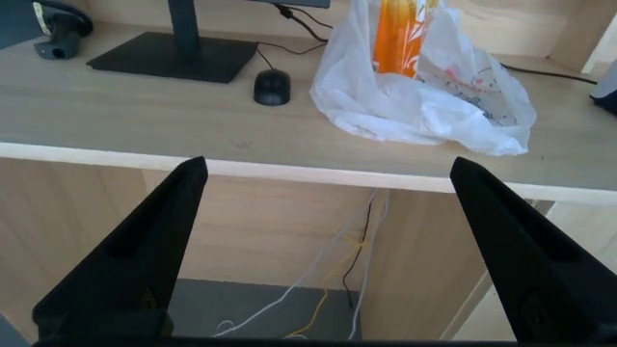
**Question:** What is the distance between the camera and the spot at column 39, row 171? A rough figure will do.
**Answer:** 58cm

**Question:** What is the distance between the camera and the spot at column 395, row 97? A rough figure will do.
**Answer:** 34cm

**Question:** What is the distance between the camera and the counter at column 144, row 125? A rough figure will do.
**Answer:** 37cm

**Question:** What is the distance between the camera and the spot at column 596, row 71? A rough figure will do.
**Answer:** 65cm

**Question:** What is the distance between the camera and the spot at column 485, row 151? A rough figure will do.
**Answer:** 31cm

**Question:** What is the distance between the camera and the spot at column 33, row 17? A rough figure will do.
**Answer:** 57cm

